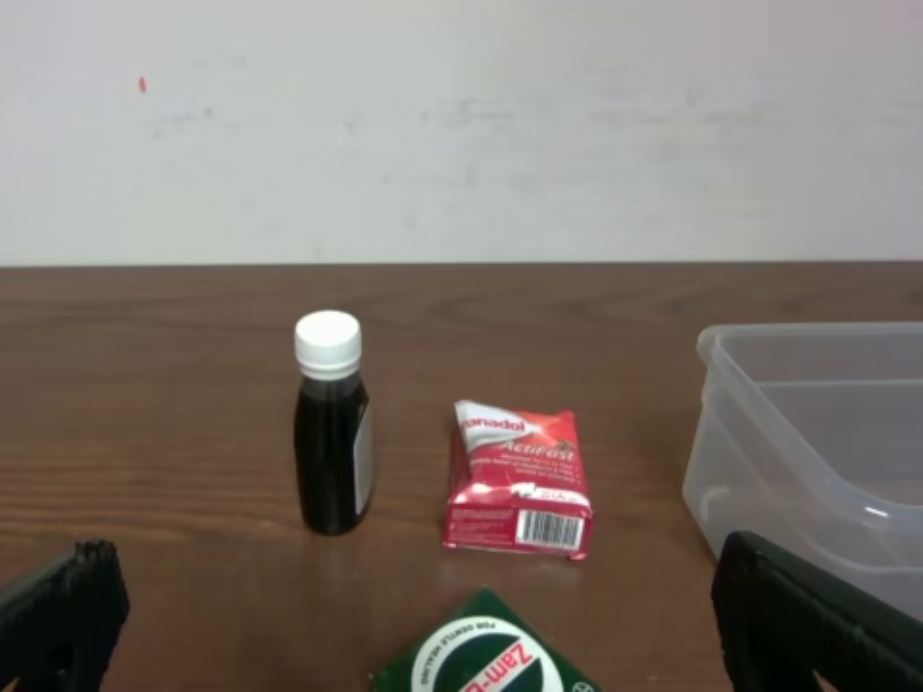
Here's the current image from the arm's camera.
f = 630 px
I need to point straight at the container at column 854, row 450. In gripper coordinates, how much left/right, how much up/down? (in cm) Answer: You'd move 24.2 centimeters right and 12.3 centimeters down.
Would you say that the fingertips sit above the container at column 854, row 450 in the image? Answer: No.
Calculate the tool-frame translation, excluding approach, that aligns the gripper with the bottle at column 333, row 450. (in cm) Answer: Move 3.3 centimeters left and 10.0 centimeters down.
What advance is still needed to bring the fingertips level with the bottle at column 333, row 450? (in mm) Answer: 171 millimeters ahead.
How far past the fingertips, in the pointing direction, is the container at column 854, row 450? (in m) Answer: Something like 0.203 meters.
